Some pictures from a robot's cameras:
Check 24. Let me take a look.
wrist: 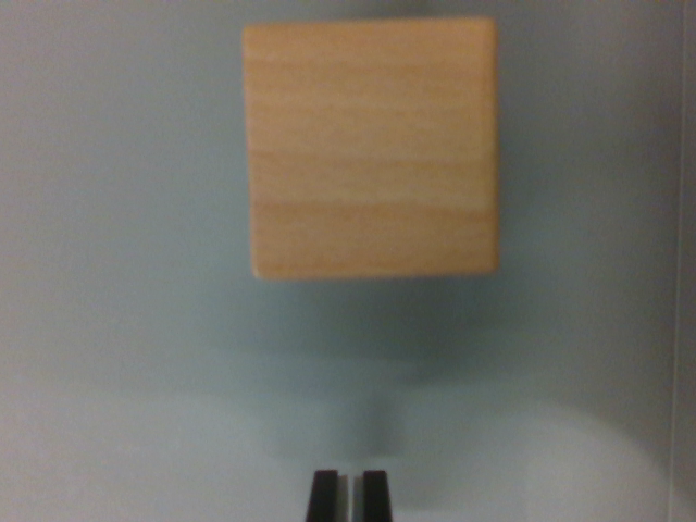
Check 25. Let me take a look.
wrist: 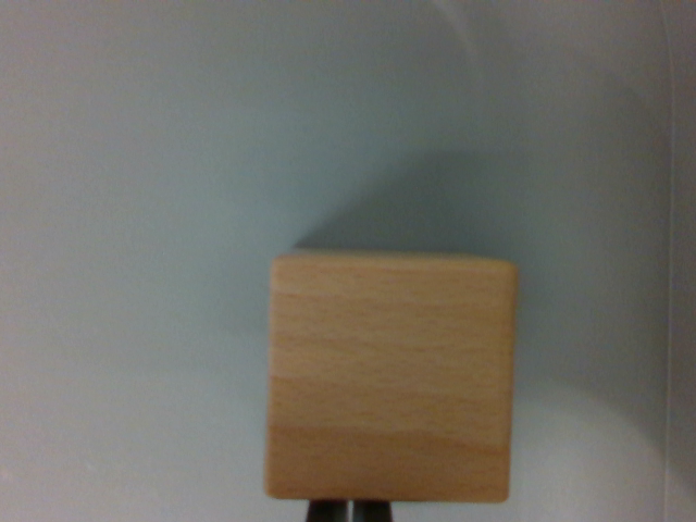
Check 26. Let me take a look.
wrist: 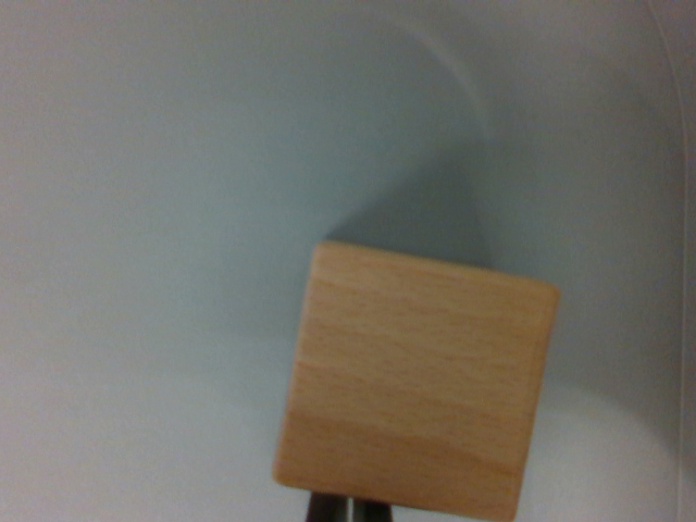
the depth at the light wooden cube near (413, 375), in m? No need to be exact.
0.12 m
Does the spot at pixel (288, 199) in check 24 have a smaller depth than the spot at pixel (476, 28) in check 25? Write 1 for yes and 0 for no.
1
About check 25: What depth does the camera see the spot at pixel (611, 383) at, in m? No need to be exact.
0.16 m
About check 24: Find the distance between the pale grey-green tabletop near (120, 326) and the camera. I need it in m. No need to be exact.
0.16 m
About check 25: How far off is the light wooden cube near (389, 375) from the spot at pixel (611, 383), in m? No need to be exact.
0.07 m
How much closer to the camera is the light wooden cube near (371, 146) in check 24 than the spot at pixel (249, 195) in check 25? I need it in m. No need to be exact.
0.04 m
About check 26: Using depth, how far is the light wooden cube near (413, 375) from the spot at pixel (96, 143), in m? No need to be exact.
0.09 m
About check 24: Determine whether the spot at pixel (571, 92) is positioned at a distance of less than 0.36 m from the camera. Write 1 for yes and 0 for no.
1
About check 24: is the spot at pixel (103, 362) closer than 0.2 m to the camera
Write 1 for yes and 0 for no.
1
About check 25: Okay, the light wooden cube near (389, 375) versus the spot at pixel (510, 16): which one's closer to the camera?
The light wooden cube near (389, 375)
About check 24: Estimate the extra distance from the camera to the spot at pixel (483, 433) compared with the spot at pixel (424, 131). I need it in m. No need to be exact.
0.05 m
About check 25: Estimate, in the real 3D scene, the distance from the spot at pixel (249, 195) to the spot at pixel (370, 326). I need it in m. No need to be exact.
0.05 m
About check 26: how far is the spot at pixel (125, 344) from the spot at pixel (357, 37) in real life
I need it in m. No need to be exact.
0.09 m
